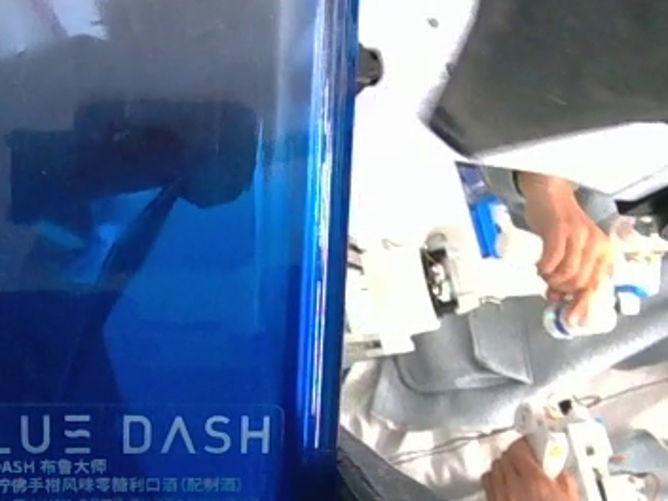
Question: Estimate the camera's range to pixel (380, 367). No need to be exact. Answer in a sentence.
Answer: The range from the camera to pixel (380, 367) is 110 centimeters.

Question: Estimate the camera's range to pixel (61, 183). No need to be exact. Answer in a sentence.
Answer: The range from the camera to pixel (61, 183) is 9 centimeters.

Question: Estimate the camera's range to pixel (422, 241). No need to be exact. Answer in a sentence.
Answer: The range from the camera to pixel (422, 241) is 106 centimeters.

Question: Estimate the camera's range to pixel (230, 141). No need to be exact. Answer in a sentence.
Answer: The range from the camera to pixel (230, 141) is 10 centimeters.

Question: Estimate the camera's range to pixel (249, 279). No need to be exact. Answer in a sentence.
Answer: The range from the camera to pixel (249, 279) is 10 centimeters.

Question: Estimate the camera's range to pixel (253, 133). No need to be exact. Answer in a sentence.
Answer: The range from the camera to pixel (253, 133) is 10 centimeters.

